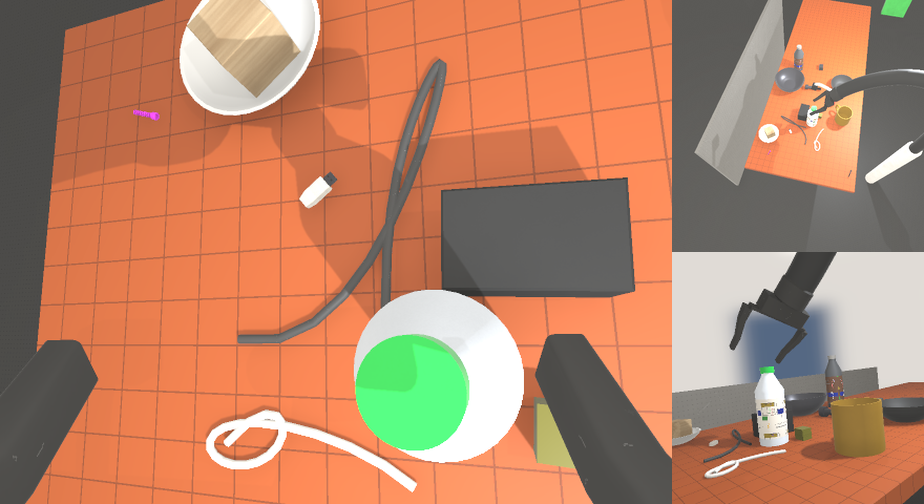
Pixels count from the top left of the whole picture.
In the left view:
[INFO] viewer distance to the bottle located at (432,381) (m): 0.12
[INFO] viewer distance to the bowl located at (224,86) (m): 0.35
[INFO] viewer distance to the cube located at (245,41) (m): 0.29
[INFO] viewer distance to the block located at (537,239) (m): 0.22
[INFO] viewer distance to the plug located at (317,190) (m): 0.31
[INFO] viewer distance to the point at (145,364) (m): 0.35
[INFO] the point at (667,346) distance to camera (m): 0.24
[INFO] the point at (347,164) camera distance (m): 0.32
